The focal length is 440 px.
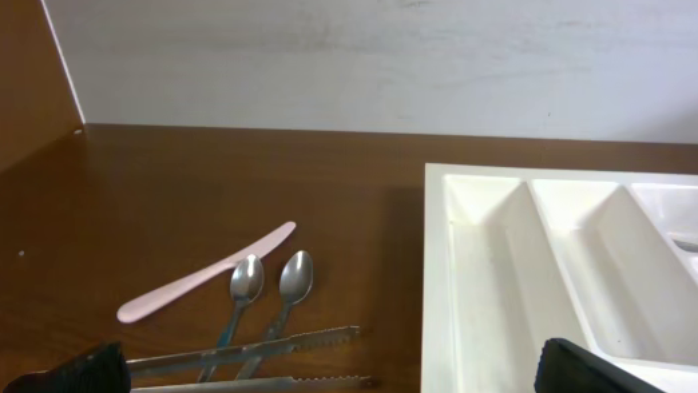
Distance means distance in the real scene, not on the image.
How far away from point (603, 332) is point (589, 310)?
0.83 inches

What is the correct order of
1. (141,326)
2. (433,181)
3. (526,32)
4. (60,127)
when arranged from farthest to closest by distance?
(60,127), (526,32), (433,181), (141,326)

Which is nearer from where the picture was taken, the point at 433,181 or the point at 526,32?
the point at 433,181

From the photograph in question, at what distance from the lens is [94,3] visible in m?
0.595

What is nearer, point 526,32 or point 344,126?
point 526,32

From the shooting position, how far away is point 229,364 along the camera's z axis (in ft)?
0.953

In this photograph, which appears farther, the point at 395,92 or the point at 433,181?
the point at 395,92

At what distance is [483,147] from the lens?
22.54 inches

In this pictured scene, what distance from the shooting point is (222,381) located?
0.912 ft

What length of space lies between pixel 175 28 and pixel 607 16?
0.541m

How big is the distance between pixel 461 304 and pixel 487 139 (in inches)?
12.33

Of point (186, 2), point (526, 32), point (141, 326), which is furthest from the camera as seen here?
point (186, 2)

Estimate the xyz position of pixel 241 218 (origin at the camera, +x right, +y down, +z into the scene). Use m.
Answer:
(-0.112, 0.023, 0.446)

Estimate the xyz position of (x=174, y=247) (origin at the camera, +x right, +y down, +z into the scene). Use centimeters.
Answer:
(-16.6, 4.9, 40.6)

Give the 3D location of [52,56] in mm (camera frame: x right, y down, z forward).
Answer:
(-441, -208, 634)

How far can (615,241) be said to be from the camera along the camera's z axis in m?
0.387

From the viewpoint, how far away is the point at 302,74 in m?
0.595

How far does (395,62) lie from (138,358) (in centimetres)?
44.7

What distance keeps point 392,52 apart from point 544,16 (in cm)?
18.1

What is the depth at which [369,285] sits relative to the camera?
0.357 m

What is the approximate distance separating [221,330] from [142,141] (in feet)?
1.360

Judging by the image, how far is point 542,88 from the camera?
0.558 m

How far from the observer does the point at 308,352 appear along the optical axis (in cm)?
29.9
